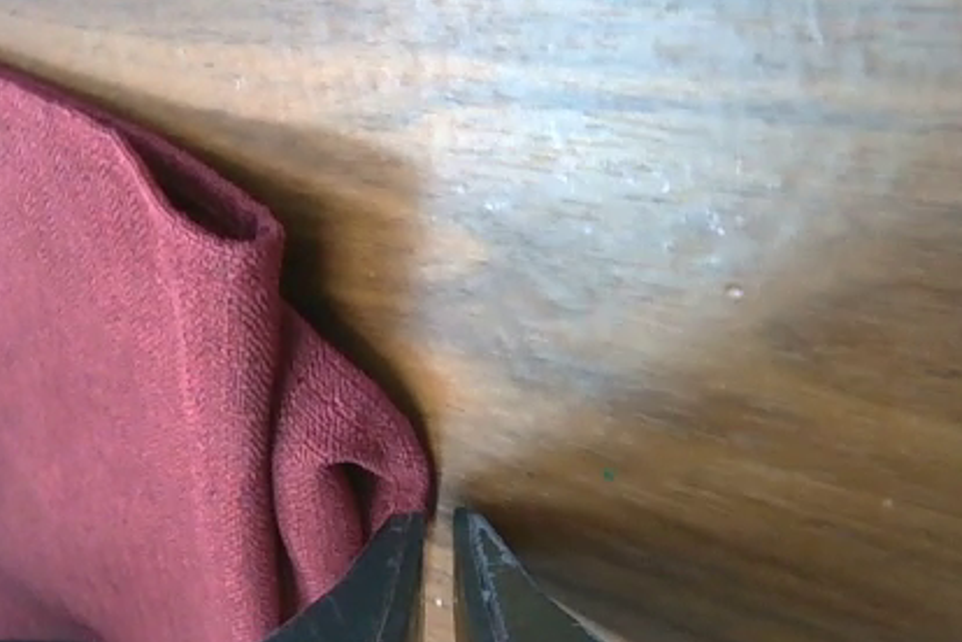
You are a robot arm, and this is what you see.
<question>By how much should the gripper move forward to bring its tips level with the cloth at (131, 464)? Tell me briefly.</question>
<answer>I'd say 47 millimeters.</answer>
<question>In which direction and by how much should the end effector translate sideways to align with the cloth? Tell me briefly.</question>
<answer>It comes to 72 millimeters to the left.</answer>
